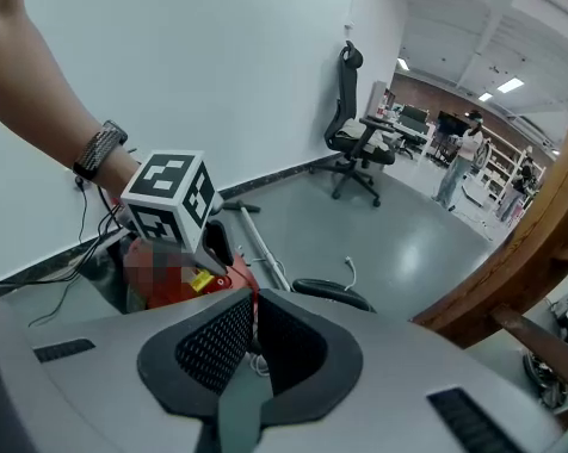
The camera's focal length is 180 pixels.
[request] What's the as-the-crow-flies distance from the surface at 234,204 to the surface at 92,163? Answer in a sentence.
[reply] As the crow flies, the surface at 234,204 to the surface at 92,163 is 93.8 centimetres.
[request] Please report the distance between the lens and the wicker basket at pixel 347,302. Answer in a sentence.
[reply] I can't spot any wicker basket.
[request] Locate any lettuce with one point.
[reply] I don't see any lettuce in this image.
